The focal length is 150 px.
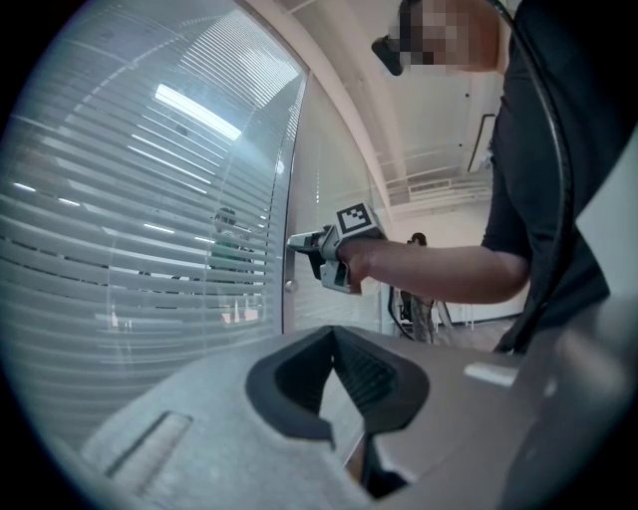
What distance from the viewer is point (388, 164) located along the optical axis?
2.752 metres

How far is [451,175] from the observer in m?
2.620

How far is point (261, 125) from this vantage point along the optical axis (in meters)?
0.334

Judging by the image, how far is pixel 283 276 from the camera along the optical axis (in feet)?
1.146

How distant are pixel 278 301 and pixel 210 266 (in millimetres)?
168

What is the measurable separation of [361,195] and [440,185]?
115.45 inches

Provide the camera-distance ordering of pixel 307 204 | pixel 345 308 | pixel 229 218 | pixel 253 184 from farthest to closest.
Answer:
pixel 345 308 > pixel 307 204 > pixel 253 184 > pixel 229 218

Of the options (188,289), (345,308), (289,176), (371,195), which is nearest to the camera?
(188,289)

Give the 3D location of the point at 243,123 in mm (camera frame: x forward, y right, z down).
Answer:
(285, -201, -327)

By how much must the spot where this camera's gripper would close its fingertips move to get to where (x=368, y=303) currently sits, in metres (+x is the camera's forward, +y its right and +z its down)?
(0.811, 0.283, 0.279)

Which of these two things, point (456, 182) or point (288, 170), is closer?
point (288, 170)

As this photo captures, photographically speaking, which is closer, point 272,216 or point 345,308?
point 272,216

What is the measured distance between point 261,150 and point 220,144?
0.115 m

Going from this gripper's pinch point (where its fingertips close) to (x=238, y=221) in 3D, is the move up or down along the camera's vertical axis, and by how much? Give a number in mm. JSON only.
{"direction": "up", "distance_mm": 115}

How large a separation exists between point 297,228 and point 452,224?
4.015 meters

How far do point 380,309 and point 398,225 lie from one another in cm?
294.6

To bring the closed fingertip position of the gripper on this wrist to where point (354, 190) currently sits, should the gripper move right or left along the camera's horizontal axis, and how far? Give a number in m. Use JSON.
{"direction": "right", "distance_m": 0.202}

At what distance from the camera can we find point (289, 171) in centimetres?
42.0

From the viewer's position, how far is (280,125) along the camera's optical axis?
0.398 m

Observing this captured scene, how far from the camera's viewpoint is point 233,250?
0.264m

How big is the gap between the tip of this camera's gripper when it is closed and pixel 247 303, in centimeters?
23.3

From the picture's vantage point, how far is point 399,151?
7.806ft

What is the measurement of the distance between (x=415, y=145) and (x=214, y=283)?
11.108ft

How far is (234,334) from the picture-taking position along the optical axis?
0.238m

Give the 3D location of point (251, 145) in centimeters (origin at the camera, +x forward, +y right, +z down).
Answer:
(31.0, -17.8, -26.5)

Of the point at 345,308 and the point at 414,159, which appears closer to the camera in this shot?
the point at 345,308

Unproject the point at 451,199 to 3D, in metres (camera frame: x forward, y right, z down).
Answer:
(2.510, 2.683, -1.097)
